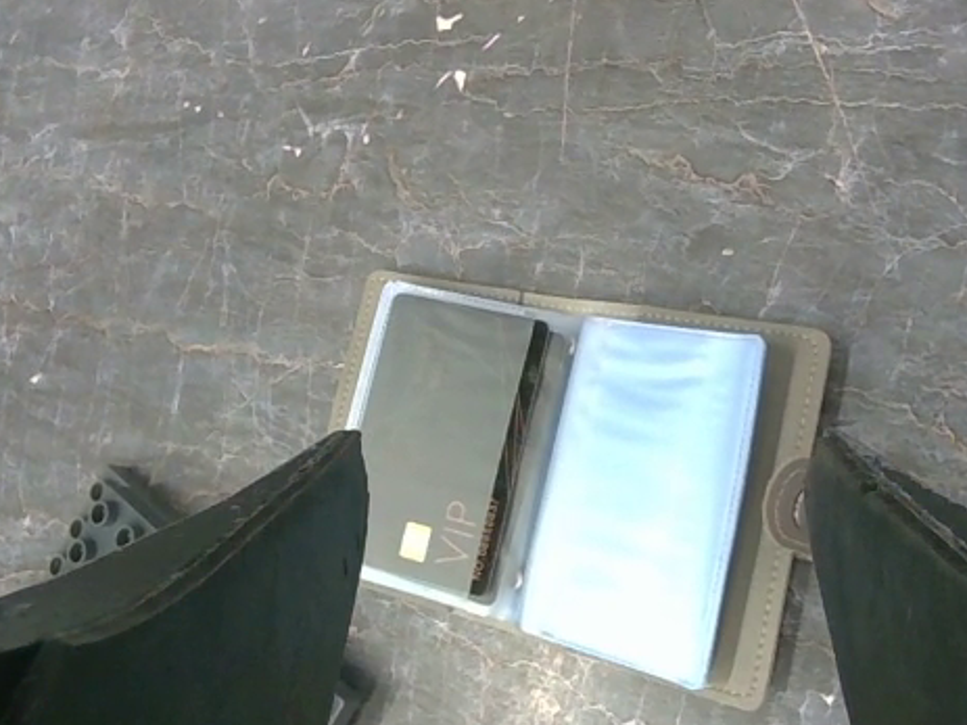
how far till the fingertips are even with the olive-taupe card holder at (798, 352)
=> ~0.080 m
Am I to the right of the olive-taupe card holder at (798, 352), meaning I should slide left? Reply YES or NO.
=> NO
